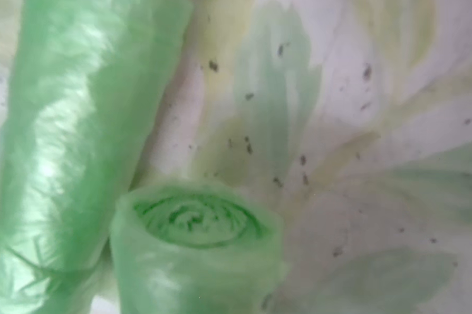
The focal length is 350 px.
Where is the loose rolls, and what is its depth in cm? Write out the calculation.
Pixel: (70, 156)
Endpoints: (4, 135), (134, 173)
Size in pixels = sqrt((134 - 4)**2 + (173 - 135)**2) = 135 px
Actual size ~ 3.3 cm
Distance from the camera = focal length * actual size / size in pixels = 350 * 3.3 / 135 = 8.6 cm
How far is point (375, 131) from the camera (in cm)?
9.6
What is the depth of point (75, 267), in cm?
9.5
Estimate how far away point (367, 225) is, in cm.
10.3
